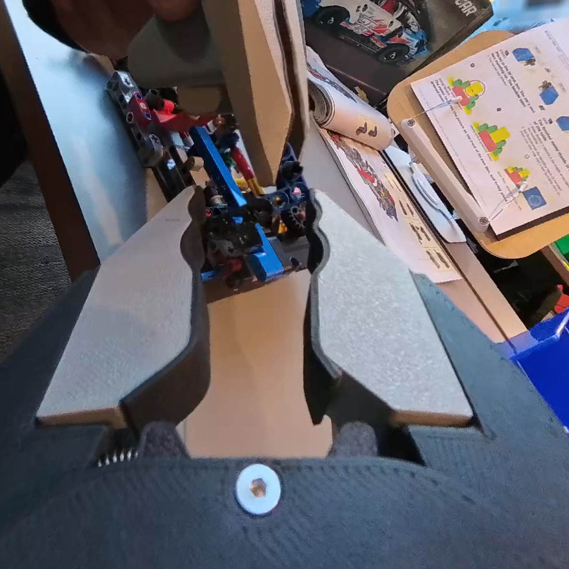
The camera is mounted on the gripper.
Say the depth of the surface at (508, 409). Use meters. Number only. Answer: 0.071
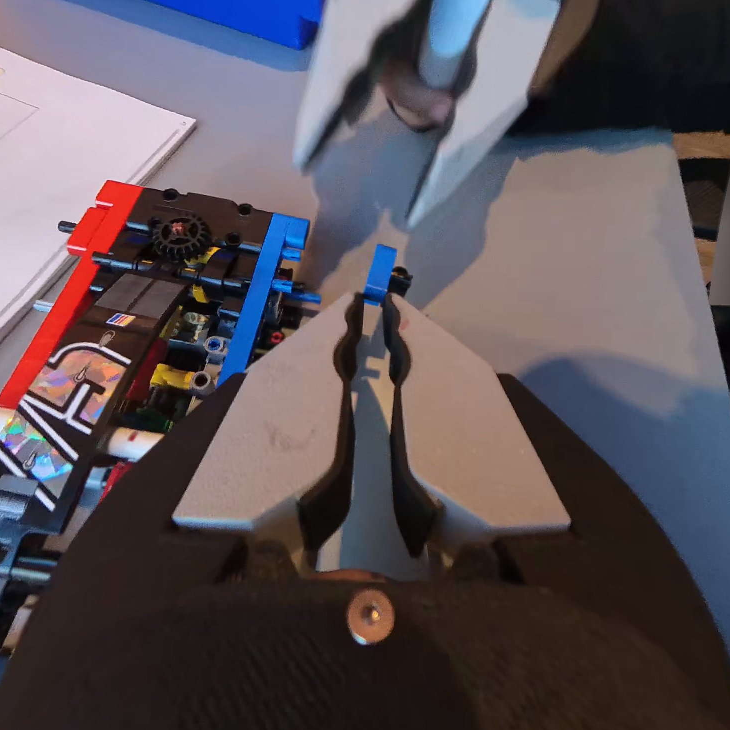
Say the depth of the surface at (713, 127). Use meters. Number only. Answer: 0.294
